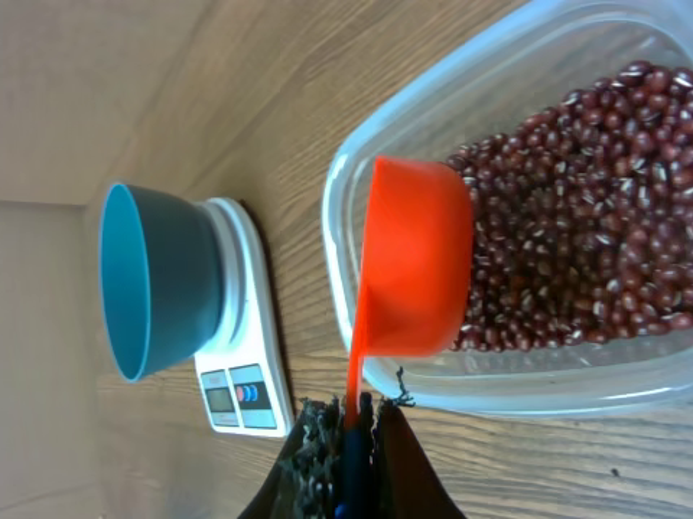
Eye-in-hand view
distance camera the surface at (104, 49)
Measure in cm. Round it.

55

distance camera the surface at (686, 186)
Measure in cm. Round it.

14

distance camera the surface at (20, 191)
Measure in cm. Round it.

94

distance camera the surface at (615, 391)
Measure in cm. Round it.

12

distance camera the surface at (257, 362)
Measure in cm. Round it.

39

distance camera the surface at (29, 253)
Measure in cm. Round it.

102

